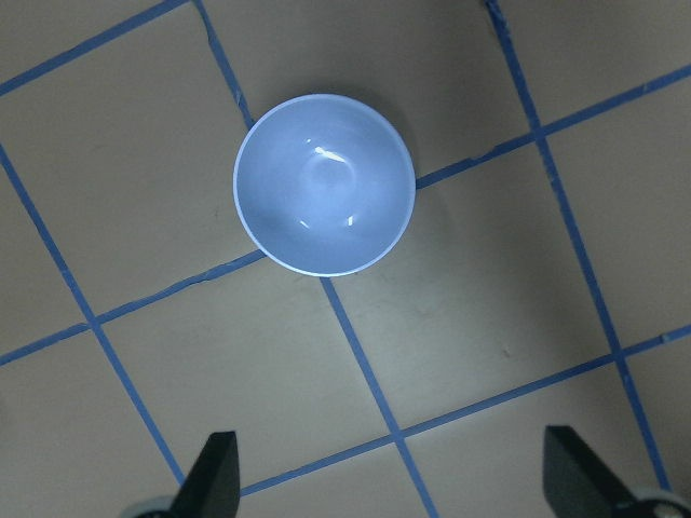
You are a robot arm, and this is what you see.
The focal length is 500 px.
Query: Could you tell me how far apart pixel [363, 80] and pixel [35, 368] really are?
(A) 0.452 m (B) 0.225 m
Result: A
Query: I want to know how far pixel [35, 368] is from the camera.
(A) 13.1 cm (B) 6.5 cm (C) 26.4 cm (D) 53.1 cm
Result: D
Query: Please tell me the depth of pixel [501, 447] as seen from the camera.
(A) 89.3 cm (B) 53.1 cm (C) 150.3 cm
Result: B
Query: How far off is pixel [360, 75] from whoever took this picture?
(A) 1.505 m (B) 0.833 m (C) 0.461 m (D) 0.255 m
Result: C
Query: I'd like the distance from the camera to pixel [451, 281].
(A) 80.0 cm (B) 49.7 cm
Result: B
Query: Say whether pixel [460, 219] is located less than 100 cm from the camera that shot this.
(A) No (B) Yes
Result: B
